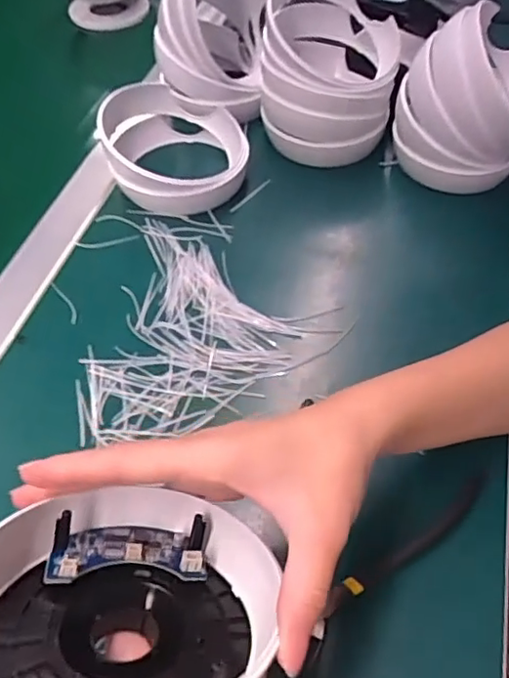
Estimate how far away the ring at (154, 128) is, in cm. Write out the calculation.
Edges: (98, 141), (248, 141)
True span ≈ 12.6 cm
Span in pixels = 248 - 98 = 150 px
Focal length ≈ 570 px
Depth = focal length × true span / span in pixels = 570 × 12.6 / 150 = 47.9 cm
